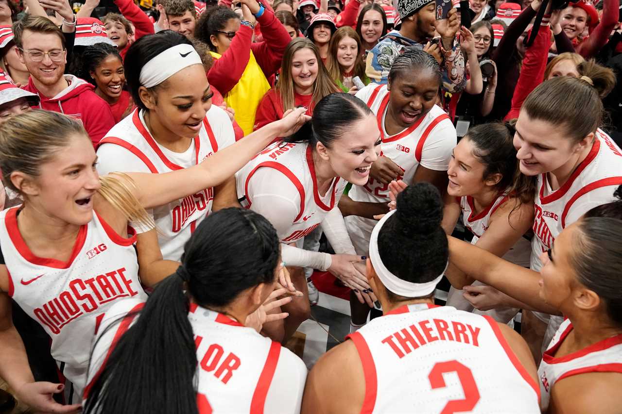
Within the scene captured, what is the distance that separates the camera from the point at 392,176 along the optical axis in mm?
2791

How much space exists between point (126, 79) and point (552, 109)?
1944 mm

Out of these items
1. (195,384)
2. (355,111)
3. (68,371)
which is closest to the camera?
(195,384)

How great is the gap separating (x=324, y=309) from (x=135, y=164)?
6.87 feet

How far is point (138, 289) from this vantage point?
6.04ft

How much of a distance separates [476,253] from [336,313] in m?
1.70

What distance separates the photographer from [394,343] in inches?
51.7

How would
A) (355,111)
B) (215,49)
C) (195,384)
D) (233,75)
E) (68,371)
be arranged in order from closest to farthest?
(195,384)
(68,371)
(355,111)
(233,75)
(215,49)

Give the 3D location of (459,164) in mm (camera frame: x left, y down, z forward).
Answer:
(-821, -236, 2436)

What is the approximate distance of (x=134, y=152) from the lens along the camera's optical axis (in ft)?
6.72

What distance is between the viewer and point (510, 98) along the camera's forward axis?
4.49 metres

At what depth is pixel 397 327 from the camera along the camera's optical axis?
1.36m

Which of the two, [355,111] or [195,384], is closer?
[195,384]

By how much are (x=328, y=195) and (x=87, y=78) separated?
7.96ft

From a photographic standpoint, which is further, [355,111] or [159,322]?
[355,111]

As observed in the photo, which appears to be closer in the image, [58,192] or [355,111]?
[58,192]

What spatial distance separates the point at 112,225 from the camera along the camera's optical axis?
1.76 meters

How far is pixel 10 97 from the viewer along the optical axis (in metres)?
2.51

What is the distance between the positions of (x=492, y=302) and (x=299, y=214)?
1.10 meters

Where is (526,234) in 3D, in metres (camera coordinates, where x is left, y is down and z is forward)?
(-1.28, 0.16, 2.63)

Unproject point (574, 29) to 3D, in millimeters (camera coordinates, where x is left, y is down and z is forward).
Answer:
(-2998, -2017, 5027)

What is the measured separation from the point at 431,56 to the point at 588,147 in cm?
113

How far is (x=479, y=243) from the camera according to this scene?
92.5 inches
